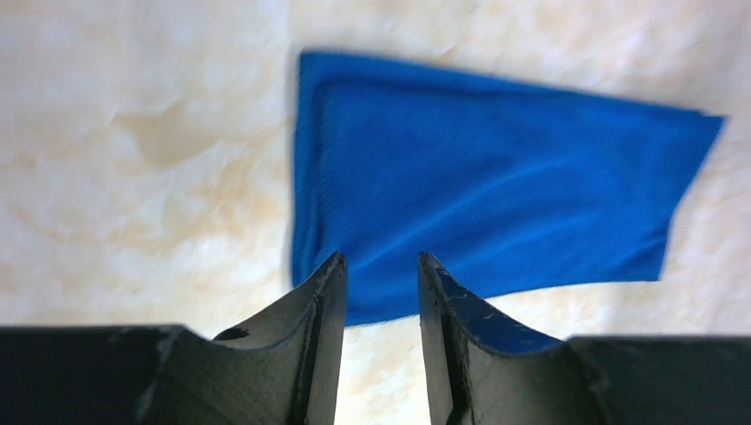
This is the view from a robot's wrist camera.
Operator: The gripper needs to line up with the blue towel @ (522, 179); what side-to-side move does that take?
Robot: right 9.7 cm
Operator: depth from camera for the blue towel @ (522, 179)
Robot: about 26.2 cm
